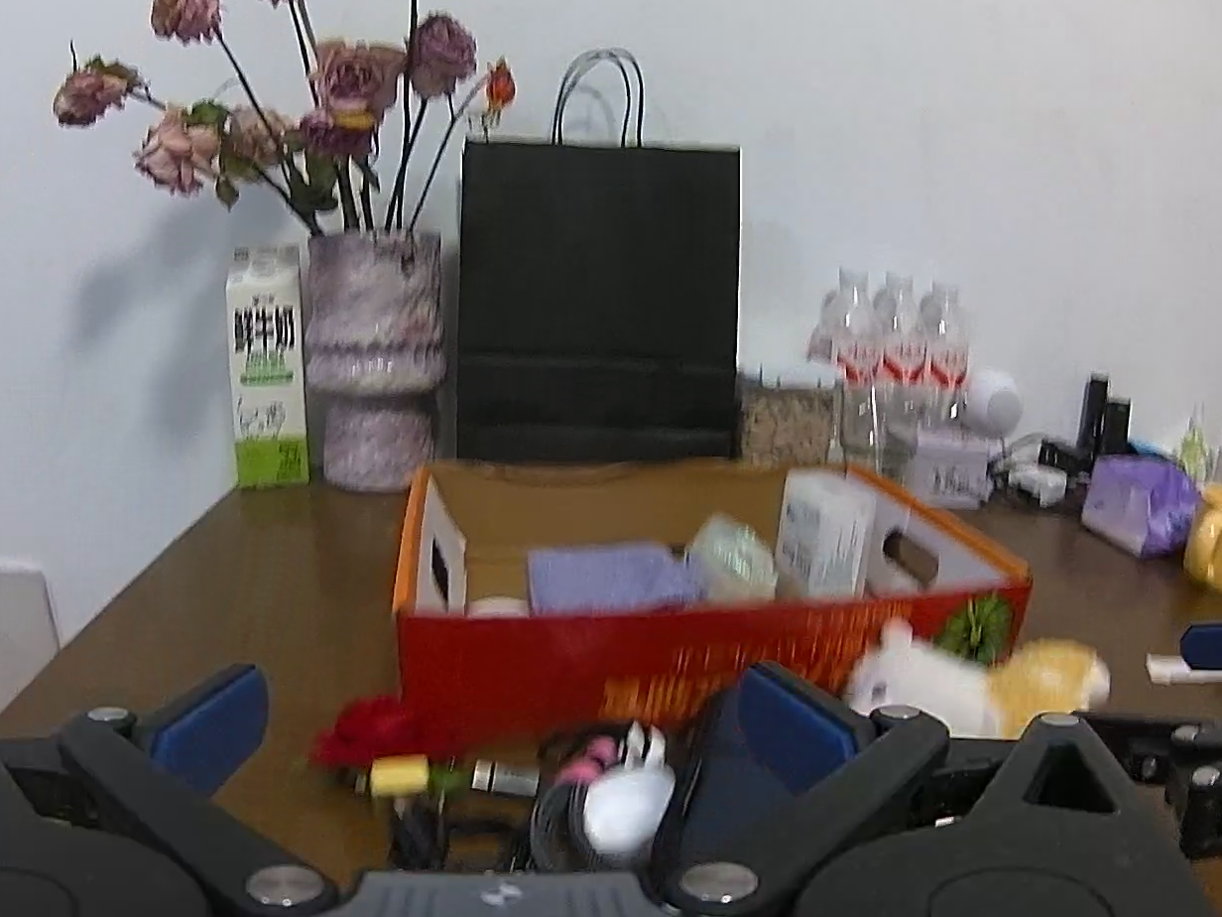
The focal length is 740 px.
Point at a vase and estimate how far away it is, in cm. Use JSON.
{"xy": [374, 289], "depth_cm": 63.2}
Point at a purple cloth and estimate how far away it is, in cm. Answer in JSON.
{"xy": [622, 576], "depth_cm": 47.2}
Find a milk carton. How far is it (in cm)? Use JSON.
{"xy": [264, 280], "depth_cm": 66.0}
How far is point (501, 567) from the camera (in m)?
0.521
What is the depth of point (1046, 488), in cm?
65.5
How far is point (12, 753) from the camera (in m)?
0.081
